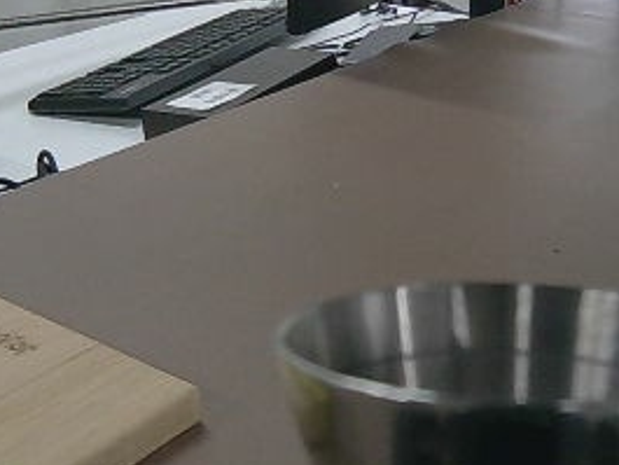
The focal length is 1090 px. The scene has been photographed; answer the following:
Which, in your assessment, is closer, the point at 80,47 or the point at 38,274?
the point at 38,274

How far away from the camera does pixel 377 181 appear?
70.8 centimetres

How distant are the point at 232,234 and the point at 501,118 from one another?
264 millimetres

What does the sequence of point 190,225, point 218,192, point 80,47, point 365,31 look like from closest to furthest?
1. point 190,225
2. point 218,192
3. point 365,31
4. point 80,47

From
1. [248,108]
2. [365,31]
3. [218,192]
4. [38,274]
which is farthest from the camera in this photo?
[365,31]

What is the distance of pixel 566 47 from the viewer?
0.976 m

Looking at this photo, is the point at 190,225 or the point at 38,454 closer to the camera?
the point at 38,454

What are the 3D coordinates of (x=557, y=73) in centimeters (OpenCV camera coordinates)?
(21.1, -13.5, 90.8)

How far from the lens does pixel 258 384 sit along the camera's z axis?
1.640 ft

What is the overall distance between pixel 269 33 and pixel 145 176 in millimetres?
710

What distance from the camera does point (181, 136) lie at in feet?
2.683

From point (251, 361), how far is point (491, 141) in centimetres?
31.6

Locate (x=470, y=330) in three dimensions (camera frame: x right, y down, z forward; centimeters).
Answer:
(2.0, 1.2, 13.2)

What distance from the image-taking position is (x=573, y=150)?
2.419 ft

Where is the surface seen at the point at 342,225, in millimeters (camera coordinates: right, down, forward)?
(20, -4, 651)

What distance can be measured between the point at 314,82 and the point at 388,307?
2.642ft

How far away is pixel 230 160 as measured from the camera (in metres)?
0.764

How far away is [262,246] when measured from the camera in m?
0.631

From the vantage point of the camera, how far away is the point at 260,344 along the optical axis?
530 mm

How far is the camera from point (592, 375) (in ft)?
0.419

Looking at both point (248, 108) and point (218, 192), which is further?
point (248, 108)

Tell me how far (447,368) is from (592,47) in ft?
2.926

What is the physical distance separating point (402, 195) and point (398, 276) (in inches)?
4.38
